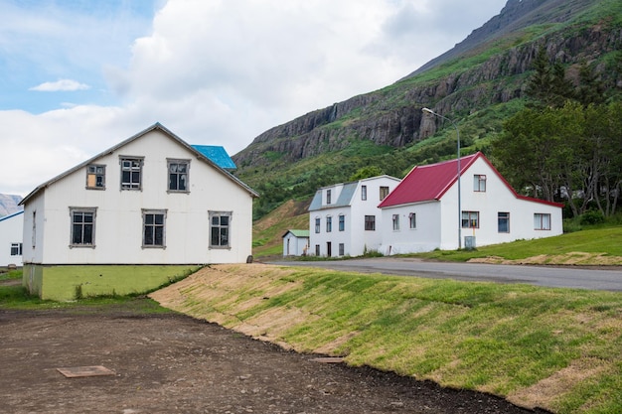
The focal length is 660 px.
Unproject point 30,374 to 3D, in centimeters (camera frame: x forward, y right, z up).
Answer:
(1319, -558, -334)

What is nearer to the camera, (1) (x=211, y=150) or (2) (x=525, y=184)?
(1) (x=211, y=150)

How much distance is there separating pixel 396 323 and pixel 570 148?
154 feet

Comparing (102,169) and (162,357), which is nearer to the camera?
(162,357)

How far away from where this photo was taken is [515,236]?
52.5m

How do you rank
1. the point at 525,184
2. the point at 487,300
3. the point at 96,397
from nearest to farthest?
the point at 96,397, the point at 487,300, the point at 525,184

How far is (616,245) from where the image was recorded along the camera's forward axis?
1339 inches

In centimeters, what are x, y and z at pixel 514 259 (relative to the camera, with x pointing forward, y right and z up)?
(3488, 1068, -277)

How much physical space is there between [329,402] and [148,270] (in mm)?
27658

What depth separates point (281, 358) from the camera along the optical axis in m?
15.0

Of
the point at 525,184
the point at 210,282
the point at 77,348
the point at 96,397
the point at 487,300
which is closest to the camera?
the point at 96,397

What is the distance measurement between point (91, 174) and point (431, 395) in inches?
1156

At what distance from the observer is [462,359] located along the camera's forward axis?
11.9 m

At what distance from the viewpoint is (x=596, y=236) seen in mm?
40656

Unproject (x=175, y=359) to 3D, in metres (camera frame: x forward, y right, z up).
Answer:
(15.00, -3.07, -3.46)

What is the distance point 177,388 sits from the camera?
1180 centimetres

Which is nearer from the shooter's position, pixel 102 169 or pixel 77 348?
pixel 77 348

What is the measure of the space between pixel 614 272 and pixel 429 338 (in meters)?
12.0

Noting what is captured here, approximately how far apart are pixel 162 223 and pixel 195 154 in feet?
14.3

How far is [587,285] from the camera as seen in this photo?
17062 millimetres

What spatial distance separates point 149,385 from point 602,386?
7.60 m

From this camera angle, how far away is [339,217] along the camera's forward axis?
213 feet

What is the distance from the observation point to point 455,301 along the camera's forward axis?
14922mm
